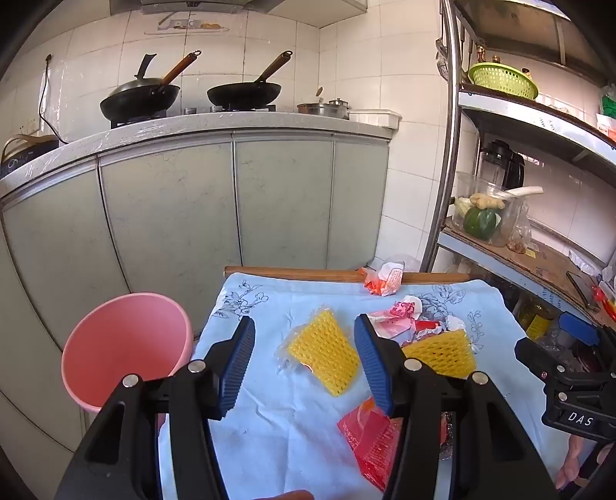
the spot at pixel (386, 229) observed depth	1.22m
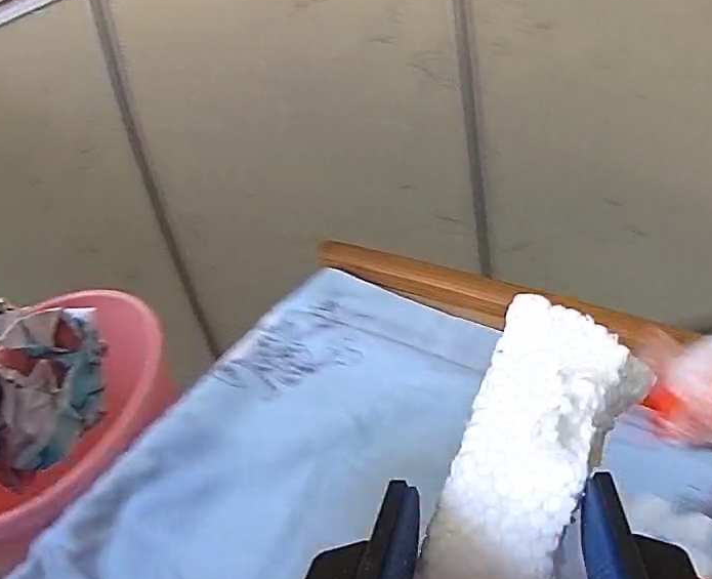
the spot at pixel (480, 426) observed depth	0.13m
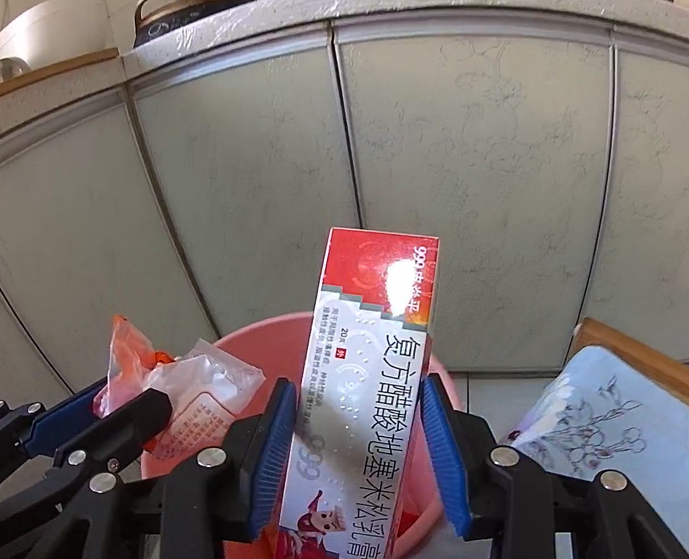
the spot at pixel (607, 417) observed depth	0.19m
